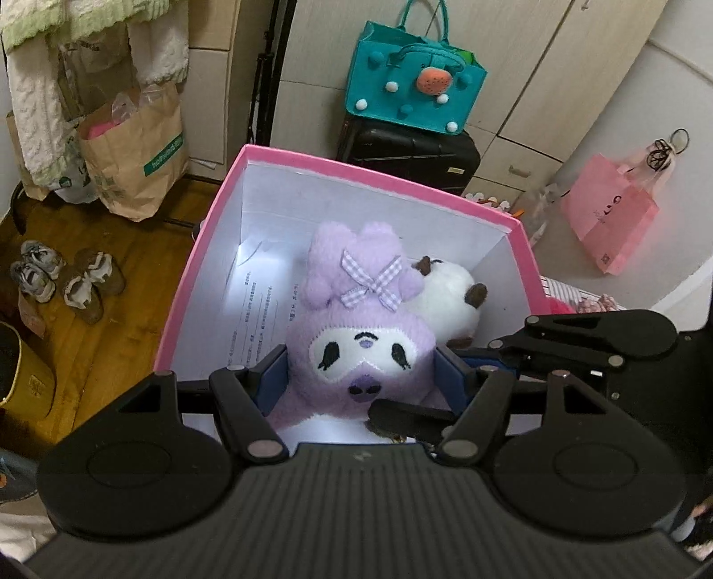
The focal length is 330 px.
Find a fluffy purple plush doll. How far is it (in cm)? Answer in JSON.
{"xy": [357, 348], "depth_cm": 14.6}
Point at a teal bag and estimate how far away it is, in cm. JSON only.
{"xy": [407, 79], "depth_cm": 62.9}
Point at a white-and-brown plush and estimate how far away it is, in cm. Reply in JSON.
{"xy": [449, 302], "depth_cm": 21.9}
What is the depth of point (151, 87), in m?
0.68
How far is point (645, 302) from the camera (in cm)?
66.7
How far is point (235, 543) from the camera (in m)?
0.03
